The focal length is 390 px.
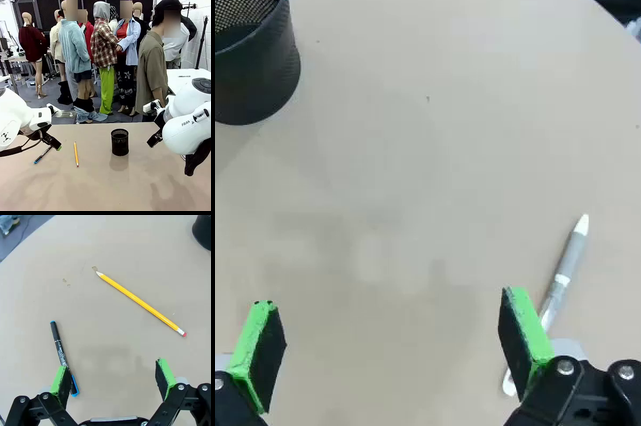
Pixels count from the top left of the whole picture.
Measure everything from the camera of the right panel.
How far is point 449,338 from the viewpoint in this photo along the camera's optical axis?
0.835ft

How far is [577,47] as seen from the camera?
305mm

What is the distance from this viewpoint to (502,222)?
271 mm

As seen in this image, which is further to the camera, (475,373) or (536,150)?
(536,150)

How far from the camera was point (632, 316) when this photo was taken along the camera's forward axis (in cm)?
29.5

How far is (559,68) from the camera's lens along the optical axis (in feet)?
0.975

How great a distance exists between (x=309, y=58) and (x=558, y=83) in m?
0.196

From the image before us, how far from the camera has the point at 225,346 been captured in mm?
217

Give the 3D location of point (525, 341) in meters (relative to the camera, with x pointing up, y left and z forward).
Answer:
(-0.037, -0.029, 0.107)

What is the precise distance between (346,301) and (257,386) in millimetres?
146

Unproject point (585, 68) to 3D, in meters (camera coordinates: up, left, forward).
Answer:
(0.124, -0.141, 0.305)

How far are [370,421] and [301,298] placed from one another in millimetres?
98

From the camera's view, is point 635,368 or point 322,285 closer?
point 635,368

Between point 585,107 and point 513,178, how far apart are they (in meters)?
0.098

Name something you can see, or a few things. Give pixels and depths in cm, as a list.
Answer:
- pale whitish pen (562, 271): 27.9 cm

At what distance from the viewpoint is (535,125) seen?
0.285 meters

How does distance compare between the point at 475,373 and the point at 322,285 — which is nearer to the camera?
the point at 322,285

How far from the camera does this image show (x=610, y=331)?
28.9 cm
